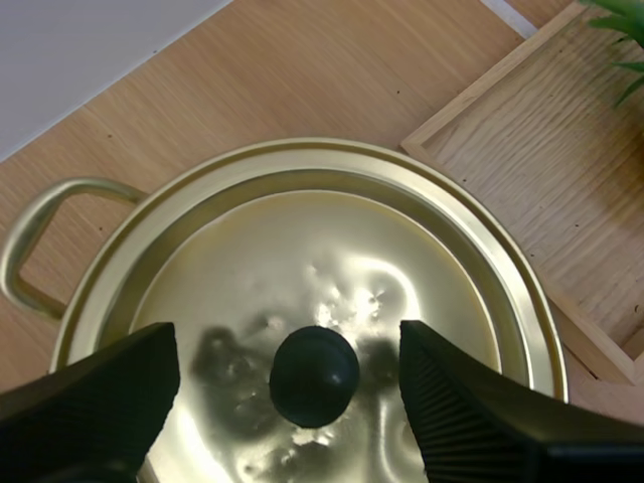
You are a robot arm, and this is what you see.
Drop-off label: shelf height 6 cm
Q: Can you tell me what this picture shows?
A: A gripper's two dark fingers are on either side of a dark round knob on a shiny gold-coloured lid, with a looped handle at the left and a wooden tray with some green leaves at the upper right.
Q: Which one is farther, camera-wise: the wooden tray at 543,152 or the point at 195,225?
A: Looks like the wooden tray at 543,152.
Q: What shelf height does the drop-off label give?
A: 6 cm
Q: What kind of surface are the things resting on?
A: They are on a light brown surface with a wood grain.
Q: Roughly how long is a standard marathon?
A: A marathon is about 42.2 kilometres long.
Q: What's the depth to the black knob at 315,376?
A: I'd say 103 mm.
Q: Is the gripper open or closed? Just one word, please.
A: Open
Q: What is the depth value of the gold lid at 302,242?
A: 144 mm from the camera.
